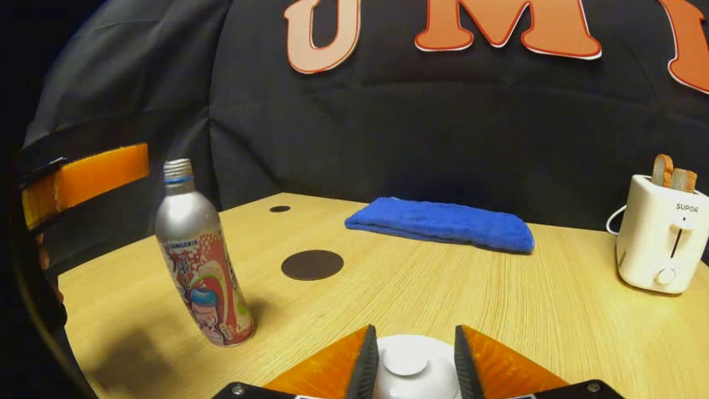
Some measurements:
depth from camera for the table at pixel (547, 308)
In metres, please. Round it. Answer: 0.24 m
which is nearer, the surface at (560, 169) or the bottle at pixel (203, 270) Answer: the bottle at pixel (203, 270)
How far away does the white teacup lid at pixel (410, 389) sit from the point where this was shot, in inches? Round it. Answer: 4 in
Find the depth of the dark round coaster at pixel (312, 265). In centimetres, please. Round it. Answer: 42 cm
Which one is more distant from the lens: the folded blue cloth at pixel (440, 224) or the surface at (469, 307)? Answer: the folded blue cloth at pixel (440, 224)
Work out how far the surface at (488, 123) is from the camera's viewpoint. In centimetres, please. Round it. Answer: 48 cm
